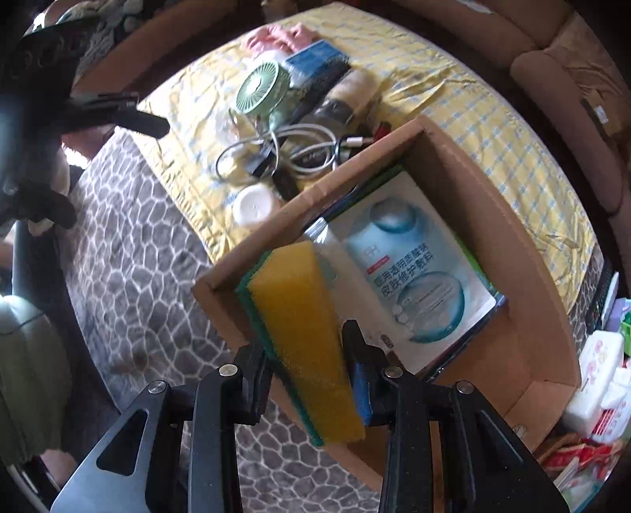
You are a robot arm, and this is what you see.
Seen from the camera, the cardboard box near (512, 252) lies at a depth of 17 cm.
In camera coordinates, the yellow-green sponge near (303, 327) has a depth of 9 cm.
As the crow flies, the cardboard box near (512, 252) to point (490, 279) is 5 cm.
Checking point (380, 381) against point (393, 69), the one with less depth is point (380, 381).
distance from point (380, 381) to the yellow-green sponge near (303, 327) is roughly 3 cm
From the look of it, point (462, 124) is 25 cm from the camera.
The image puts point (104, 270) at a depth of 24 cm.
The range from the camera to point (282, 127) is 23 cm.
